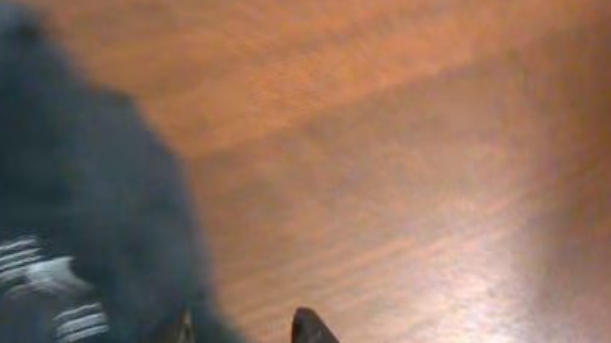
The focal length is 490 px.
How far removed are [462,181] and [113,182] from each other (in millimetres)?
204

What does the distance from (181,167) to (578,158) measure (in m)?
0.258

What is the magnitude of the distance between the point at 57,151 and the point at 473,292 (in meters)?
0.246

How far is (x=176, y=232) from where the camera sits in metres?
0.247

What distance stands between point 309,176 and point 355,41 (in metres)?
0.088

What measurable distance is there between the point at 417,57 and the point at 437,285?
137mm

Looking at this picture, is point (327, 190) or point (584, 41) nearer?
point (327, 190)

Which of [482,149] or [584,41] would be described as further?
[584,41]

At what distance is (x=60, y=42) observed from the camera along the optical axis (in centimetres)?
24.0

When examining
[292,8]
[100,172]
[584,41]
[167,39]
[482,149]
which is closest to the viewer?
[100,172]

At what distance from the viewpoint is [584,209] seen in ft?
1.105

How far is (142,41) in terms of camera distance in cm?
25.5

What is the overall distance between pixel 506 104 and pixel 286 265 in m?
0.177

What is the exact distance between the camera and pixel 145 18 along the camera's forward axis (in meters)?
0.257

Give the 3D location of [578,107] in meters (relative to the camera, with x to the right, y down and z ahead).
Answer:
(0.180, -0.043, 0.346)

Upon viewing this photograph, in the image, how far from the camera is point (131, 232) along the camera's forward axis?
235 mm

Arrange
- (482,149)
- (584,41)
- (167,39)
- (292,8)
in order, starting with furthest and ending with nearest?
(584,41)
(482,149)
(292,8)
(167,39)

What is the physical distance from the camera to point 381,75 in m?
0.300

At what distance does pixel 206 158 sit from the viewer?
259 mm

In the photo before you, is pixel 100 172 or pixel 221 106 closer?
pixel 100 172

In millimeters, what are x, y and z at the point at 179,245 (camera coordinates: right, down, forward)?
(-65, 38, 246)

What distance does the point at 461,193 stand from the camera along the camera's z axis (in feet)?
1.012

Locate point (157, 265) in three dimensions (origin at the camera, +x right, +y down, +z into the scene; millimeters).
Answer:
(-74, 47, 239)
